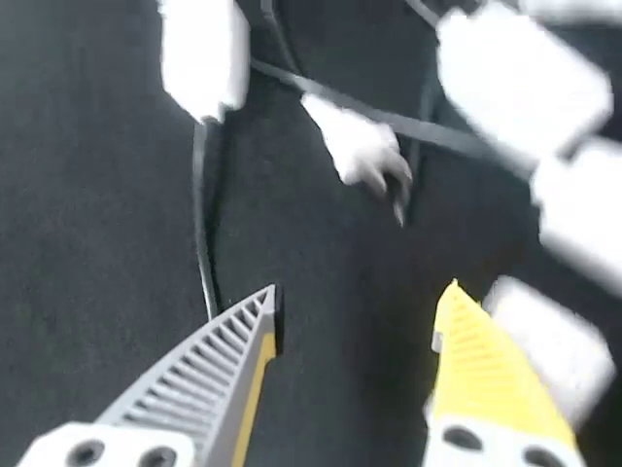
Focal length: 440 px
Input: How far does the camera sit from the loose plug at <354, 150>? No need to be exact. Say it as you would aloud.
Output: thirteen centimetres
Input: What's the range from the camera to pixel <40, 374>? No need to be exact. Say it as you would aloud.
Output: fifteen centimetres
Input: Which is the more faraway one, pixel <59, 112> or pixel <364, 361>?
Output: pixel <59, 112>
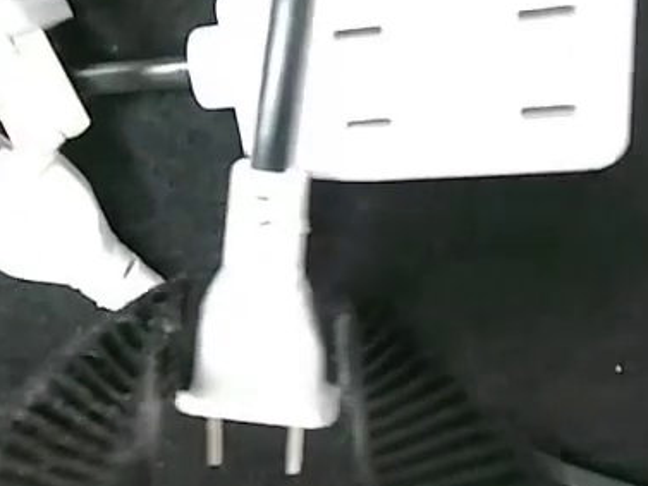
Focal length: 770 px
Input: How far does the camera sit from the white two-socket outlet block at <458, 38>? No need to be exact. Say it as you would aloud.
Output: ten centimetres
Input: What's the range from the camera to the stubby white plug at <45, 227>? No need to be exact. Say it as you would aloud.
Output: thirteen centimetres
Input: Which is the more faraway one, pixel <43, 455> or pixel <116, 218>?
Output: pixel <116, 218>
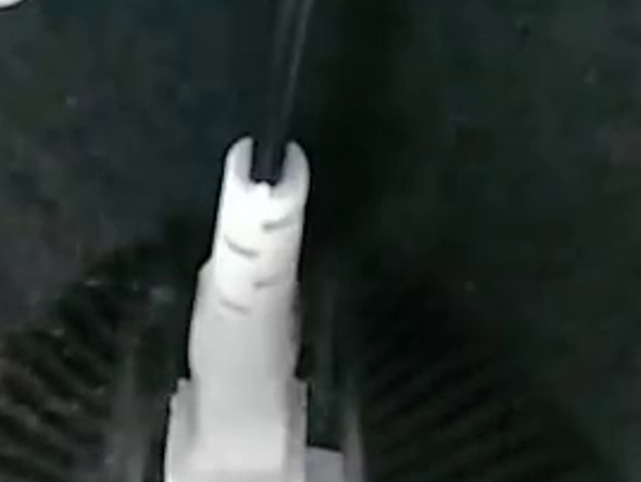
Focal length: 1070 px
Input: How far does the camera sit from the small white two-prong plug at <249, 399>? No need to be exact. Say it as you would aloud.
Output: twelve centimetres
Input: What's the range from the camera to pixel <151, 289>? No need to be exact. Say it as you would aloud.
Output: twelve centimetres
